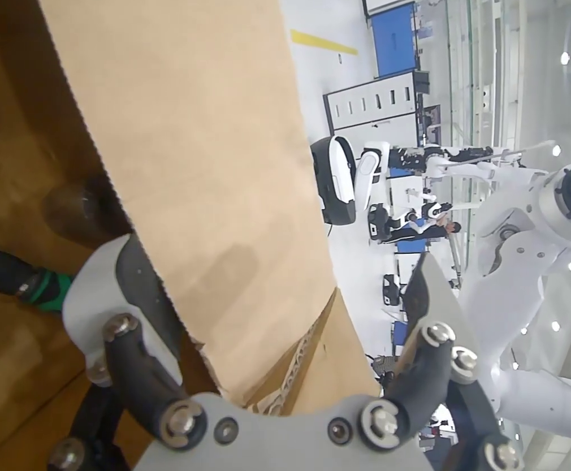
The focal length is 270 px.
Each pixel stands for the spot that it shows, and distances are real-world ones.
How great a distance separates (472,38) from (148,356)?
284.00 inches

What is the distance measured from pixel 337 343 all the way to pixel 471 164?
1.944 m

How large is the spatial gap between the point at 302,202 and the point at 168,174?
0.290 feet

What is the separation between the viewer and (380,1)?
16.004ft

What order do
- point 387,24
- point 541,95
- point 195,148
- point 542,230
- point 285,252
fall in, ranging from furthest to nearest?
point 387,24, point 541,95, point 542,230, point 285,252, point 195,148

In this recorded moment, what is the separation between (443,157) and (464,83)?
5.065 meters

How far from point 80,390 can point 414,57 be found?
268.47 inches

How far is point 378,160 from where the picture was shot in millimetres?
2043

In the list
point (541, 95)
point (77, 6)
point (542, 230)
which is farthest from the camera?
point (541, 95)

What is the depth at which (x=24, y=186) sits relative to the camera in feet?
0.512

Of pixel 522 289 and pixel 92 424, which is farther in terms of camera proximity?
pixel 522 289

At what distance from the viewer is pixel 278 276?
0.509 feet

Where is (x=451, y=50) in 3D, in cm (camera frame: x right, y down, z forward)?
(331.1, -370.9, 523.2)

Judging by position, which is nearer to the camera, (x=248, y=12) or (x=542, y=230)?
(x=248, y=12)

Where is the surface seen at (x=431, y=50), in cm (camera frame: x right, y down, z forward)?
(296.5, -377.2, 536.3)

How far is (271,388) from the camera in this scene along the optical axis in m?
0.142

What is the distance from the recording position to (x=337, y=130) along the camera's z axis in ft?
9.517

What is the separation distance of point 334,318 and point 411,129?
2912mm

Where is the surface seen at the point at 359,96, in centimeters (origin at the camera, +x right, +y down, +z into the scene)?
(73.8, -139.0, 270.8)

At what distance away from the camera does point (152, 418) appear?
61 millimetres

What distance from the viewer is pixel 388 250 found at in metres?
5.877

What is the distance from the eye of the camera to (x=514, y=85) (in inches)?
192.36
